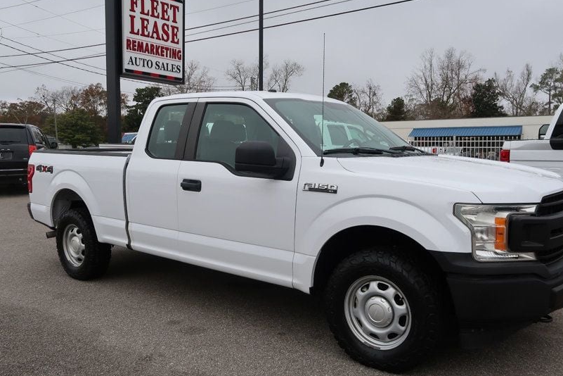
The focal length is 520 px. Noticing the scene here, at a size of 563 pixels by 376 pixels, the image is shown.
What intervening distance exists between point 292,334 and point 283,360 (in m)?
0.48

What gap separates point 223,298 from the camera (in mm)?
5023

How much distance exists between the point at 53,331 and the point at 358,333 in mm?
2491

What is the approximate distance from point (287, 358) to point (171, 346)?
2.97 ft

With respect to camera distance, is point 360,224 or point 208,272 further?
point 208,272

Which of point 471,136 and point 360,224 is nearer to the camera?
point 360,224

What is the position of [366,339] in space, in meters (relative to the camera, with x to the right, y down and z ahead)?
(0.58, 1.03, 3.47)

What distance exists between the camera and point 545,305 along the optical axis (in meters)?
2.97

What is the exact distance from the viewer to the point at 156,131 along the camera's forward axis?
4949 mm

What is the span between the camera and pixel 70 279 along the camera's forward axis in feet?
19.0

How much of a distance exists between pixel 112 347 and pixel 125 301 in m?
1.17

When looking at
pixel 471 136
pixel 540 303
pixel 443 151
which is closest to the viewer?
pixel 540 303

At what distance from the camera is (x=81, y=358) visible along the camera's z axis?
12.0 feet

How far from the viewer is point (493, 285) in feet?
9.66

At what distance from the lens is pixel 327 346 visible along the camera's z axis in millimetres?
3831

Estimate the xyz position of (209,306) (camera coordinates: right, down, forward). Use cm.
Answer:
(-67, 110, 478)

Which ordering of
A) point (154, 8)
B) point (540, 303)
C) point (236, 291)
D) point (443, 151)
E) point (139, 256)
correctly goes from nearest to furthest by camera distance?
point (540, 303) → point (236, 291) → point (139, 256) → point (154, 8) → point (443, 151)

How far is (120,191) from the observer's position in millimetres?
5039

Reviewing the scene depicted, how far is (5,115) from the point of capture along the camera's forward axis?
81.3 meters

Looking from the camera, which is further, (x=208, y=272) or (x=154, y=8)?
(x=154, y=8)

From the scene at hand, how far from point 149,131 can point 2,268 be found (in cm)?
297

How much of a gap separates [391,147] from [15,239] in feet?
21.4

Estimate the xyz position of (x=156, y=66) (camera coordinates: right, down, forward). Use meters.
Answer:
(-2.75, -2.66, 11.53)
